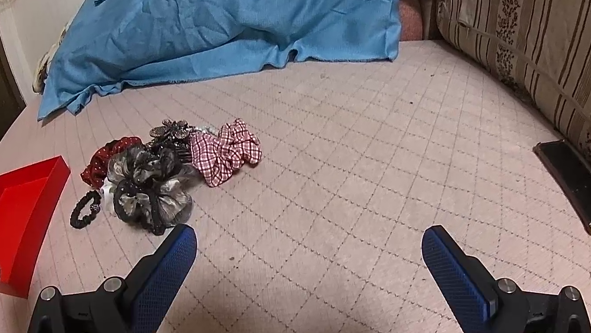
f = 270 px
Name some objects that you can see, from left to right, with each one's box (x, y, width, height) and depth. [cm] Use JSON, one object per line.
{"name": "dark red scrunchie", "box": [81, 136, 61, 53], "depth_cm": 25.1}
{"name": "black hair tie", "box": [113, 179, 57, 57], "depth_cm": 22.8}
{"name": "red plaid bow scrunchie", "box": [190, 119, 72, 68], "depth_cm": 28.7}

